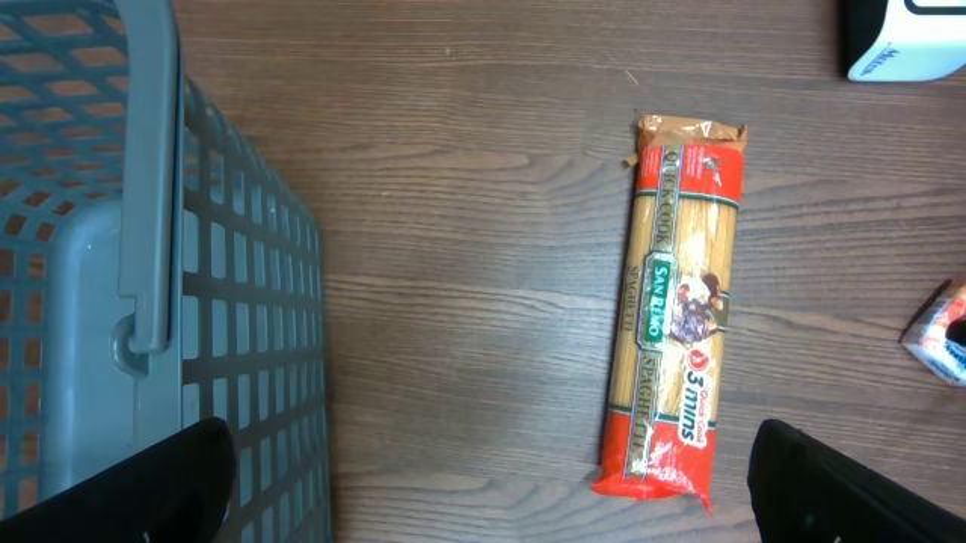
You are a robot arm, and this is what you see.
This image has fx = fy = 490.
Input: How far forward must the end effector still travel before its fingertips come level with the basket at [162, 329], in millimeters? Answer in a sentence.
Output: In the pointing direction, the distance still to close between the jaws and the basket at [162, 329] is 68 mm.
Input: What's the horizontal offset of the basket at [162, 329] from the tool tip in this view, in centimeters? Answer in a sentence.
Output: The side-to-side move that centers the gripper on the basket at [162, 329] is 11 cm left.
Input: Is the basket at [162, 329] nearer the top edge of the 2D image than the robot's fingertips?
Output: Yes.
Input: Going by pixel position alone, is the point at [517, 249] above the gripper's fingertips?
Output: Yes.
